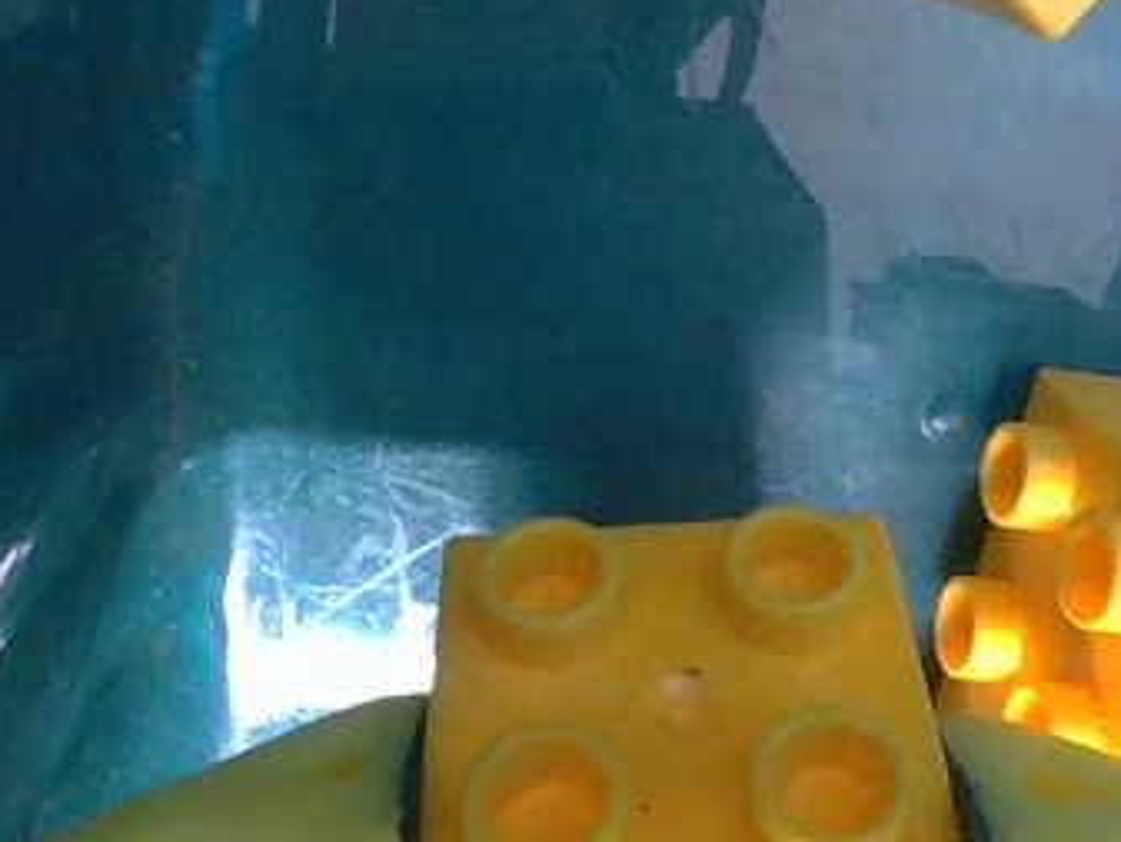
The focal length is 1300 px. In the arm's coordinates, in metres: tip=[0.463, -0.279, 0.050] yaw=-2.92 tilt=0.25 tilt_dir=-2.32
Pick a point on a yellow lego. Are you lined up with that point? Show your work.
Yellow lego: at (683, 743)
Spot straight below the gripper: (699, 783)
Offset right in the image: about -0.003 m
Offset up in the image: about 0.012 m
Image right, in the arm's axes = (cos(yaw), sin(yaw)) = (cos(-2.92), sin(-2.92)) = (-0.976, -0.220)
Image up, in the arm's axes = (-sin(yaw), cos(yaw)) = (0.220, -0.976)
Move = offset right * image right + offset up * image up = -0.003 * (-0.976, -0.220) + 0.012 * (0.220, -0.976) = (0.006, -0.011) m
New position = tip + move = (0.463, -0.279) + (0.006, -0.011) = (0.469, -0.290) m
Distance to move = sqrt(0.006^2 + (-0.011)^2) = 0.013 m
Lined up (within 0.02 m)? 0.013 < 0.02, so yes
